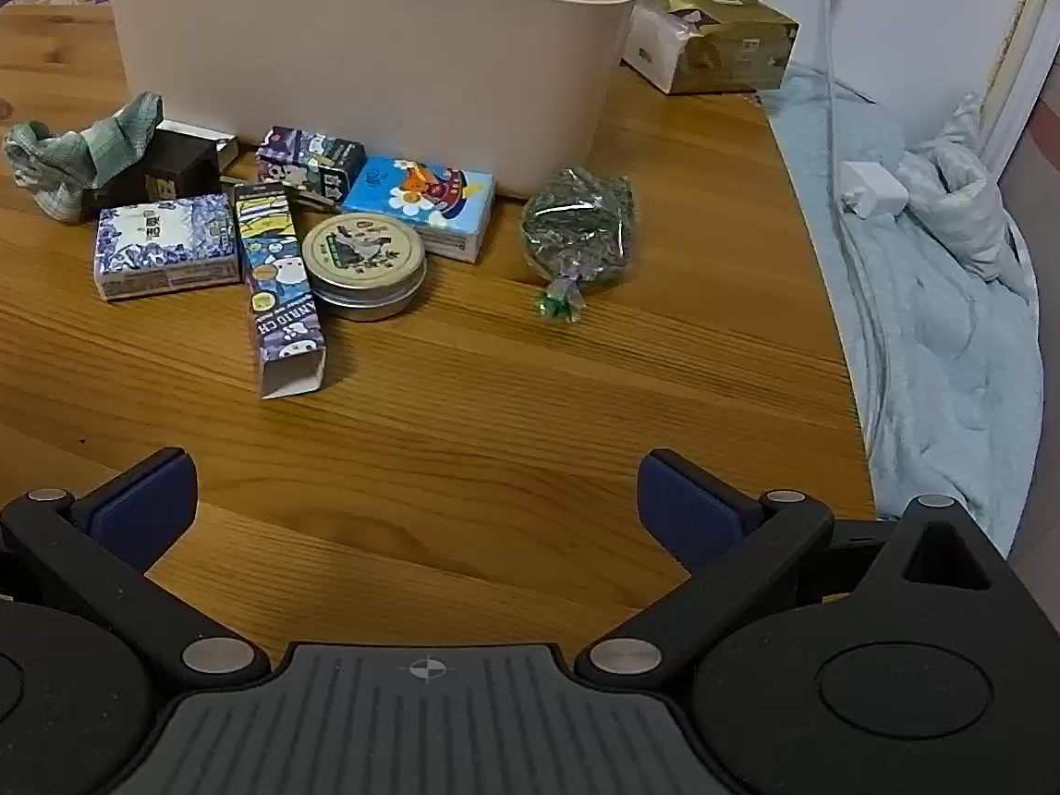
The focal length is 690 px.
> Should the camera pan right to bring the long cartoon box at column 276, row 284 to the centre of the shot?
no
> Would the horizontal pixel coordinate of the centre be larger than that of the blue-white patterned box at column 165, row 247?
yes
